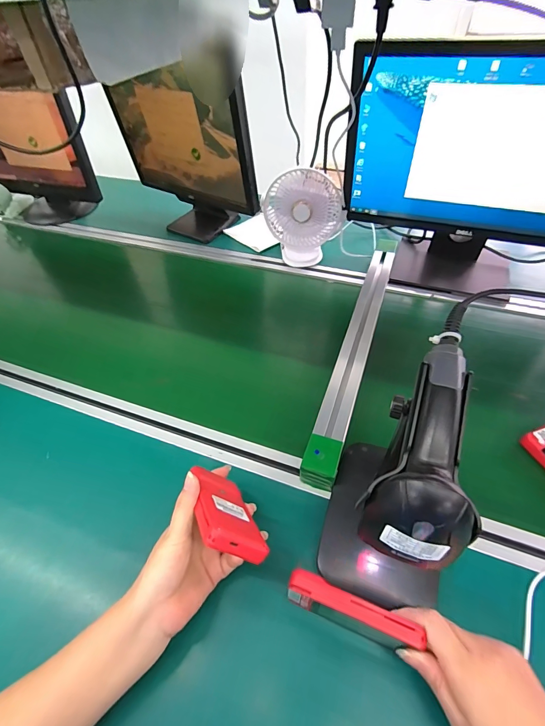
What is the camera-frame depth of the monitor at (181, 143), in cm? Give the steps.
Edge pixels: (157, 68), (210, 241)
Physical span across the view ≈ 41.1 cm
Span in the image = sqrt((210 - 157)^2 + (241 - 68)^2) = 181 px
Focal length ≈ 350 px
Distance = focal length * physical span / span in the image = 350 * 41.1 / 181 = 79.5 cm
